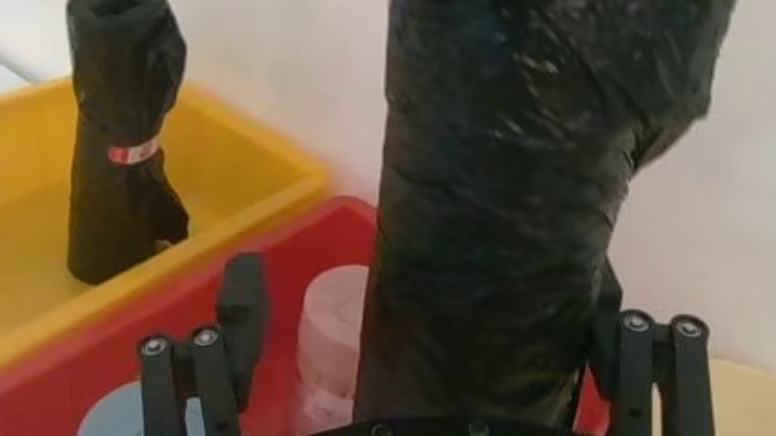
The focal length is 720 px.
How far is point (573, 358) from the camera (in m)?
0.137
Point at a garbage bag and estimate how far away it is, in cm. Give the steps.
Position in the image: (535, 93)
Edge pixels: (390, 47), (712, 71)
Size in pixels = √((712 − 390)² + (71 − 47)²) = 323 px
Physical size ≈ 5.0 cm
Depth = focal length × physical size / size in pixels = 720 × 5.0 / 323 = 11.1 cm
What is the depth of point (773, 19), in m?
0.272
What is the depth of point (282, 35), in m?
0.415
